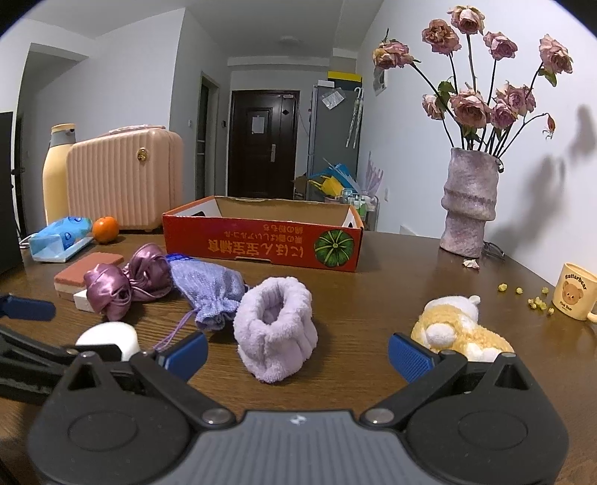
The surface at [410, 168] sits 1.44 m from the camera.
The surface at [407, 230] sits 1.46 m from the camera.
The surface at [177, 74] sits 2.18 m from the camera.
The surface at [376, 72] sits 1.89 m from the camera.
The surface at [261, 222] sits 0.41 m from the camera.
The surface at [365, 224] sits 2.08 m from the camera.
